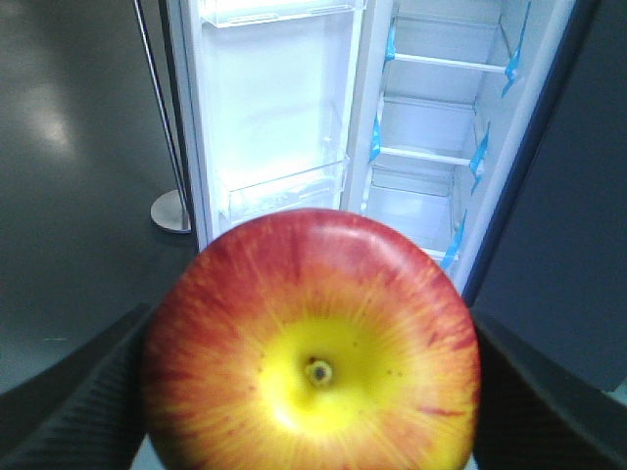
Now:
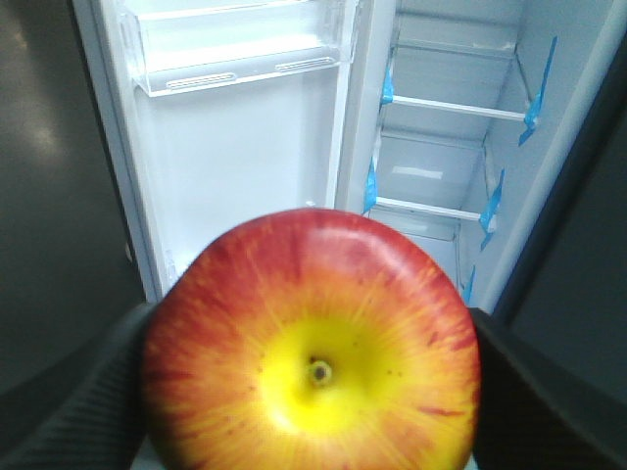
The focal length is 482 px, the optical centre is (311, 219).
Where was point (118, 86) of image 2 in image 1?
[190, 22]
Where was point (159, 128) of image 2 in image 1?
[215, 61]
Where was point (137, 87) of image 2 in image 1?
[205, 23]
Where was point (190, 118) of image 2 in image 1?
[238, 55]
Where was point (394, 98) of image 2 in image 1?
[396, 55]
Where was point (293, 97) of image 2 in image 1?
[317, 42]
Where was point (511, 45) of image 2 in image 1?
[496, 16]
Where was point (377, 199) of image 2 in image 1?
[382, 149]
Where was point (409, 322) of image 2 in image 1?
moved
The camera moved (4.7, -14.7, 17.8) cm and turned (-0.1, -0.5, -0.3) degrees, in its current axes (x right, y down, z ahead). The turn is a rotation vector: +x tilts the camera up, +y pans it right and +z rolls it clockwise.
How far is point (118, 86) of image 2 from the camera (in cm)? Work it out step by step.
In image 1: (190, 22)
Lens distortion: small
Corrected for the turn = (190, 22) rotated by (0.1, 0.5, 0.3) degrees = (195, 21)
Shift in x = 195 - 118 = 77 px
Pixels from centre = 195 - 311 = -116 px
Depth = (focal length × move right - pixels from centre × move ahead) / shift = (482 × 4.7 - (-116) × 17.8) / 77 = (2265.4 - (-2064.8)) / 77 = 4330.2 / 77 = 56.2 cm
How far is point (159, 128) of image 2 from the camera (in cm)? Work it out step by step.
In image 1: (215, 61)
Lens distortion: small
Corrected for the turn = (215, 61) rotated by (0.1, 0.5, 0.3) degrees = (220, 60)
Shift in y = 60 - 128 = -68 px
Pixels from centre = 60 - 219 = -159 px
Depth = (focal length × move down - pixels from centre × move ahead) / shift = (482 × (-14.7) - (-159) × 17.8) / (-68) = (-7085.4 - (-2830.2)) / (-68) = -4255.2 / (-68) = 62.6 cm
